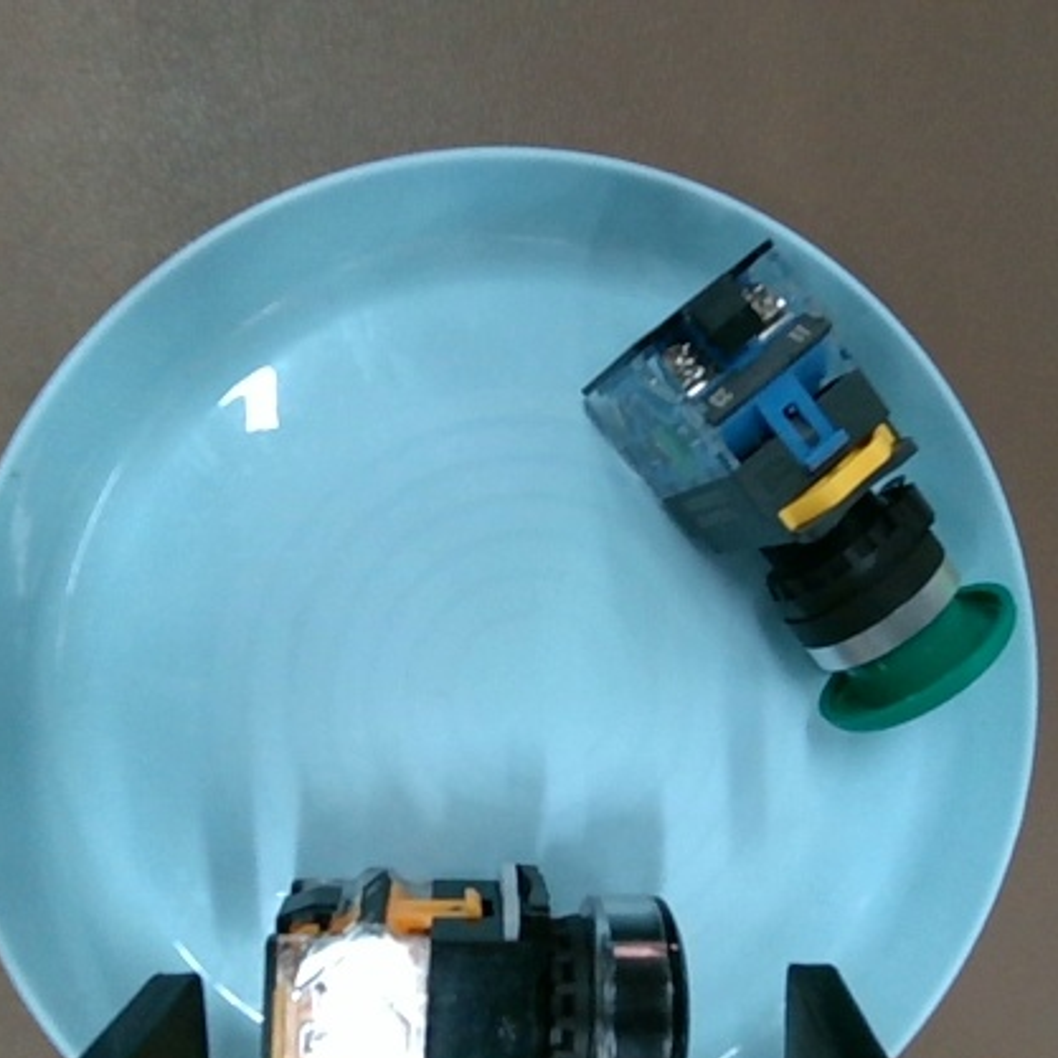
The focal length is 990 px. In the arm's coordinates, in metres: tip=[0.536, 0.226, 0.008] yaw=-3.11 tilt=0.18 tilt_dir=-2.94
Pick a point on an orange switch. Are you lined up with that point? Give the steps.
Orange switch: pixel (470, 1003)
Spot straight below the gripper: (502, 991)
Error right in the picture: about -0.007 m
Error up in the picture: about 0.003 m
Picture right, in the arm's axes = (cos(yaw), sin(yaw)) = (cos(-3.11), sin(-3.11)) = (-1.000, -0.032)
Picture up, in the arm's axes = (-sin(yaw), cos(yaw)) = (0.032, -1.000)
Move = error right * picture right + error up * picture up = -0.007 * (-1.000, -0.032) + 0.003 * (0.032, -1.000) = (0.007, -0.003) m
New position = tip + move = (0.536, 0.226) + (0.007, -0.003) = (0.543, 0.223) m
Length of the move = sqrt(0.007^2 + (-0.003)^2) = 0.008 m
Lined up (within 0.02 m)? 0.008 < 0.02, so yes
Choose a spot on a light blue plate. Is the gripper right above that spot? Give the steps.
Light blue plate: pixel (379, 635)
Spot straight below the gripper: (502, 991)
Error right in the picture: about -0.019 m
Error up in the picture: about 0.059 m
Picture right, in the arm's axes = (cos(yaw), sin(yaw)) = (cos(-3.11), sin(-3.11)) = (-1.000, -0.032)
Picture up, in the arm's axes = (-sin(yaw), cos(yaw)) = (0.032, -1.000)
Move = error right * picture right + error up * picture up = -0.019 * (-1.000, -0.032) + 0.059 * (0.032, -1.000) = (0.021, -0.058) m
New position = tip + move = (0.536, 0.226) + (0.021, -0.058) = (0.557, 0.168) m
Length of the move = sqrt(0.021^2 + (-0.058)^2) = 0.062 m
Lined up (within 0.02 m)? 0.062 >= 0.02, so no
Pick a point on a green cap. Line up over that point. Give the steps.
Green cap: pixel (924, 666)
Spot straight below the gripper: (502, 991)
Error right in the picture: about 0.073 m
Error up in the picture: about 0.052 m
Picture right, in the arm's axes = (cos(yaw), sin(yaw)) = (cos(-3.11), sin(-3.11)) = (-1.000, -0.032)
Picture up, in the arm's axes = (-sin(yaw), cos(yaw)) = (0.032, -1.000)
Move = error right * picture right + error up * picture up = 0.073 * (-1.000, -0.032) + 0.052 * (0.032, -1.000) = (-0.071, -0.054) m
New position = tip + move = (0.536, 0.226) + (-0.071, -0.054) = (0.465, 0.172) m
Length of the move = sqrt((-0.071)^2 + (-0.054)^2) = 0.089 m
Lined up before moving (within 0.02 m)? 0.089 >= 0.02, so no
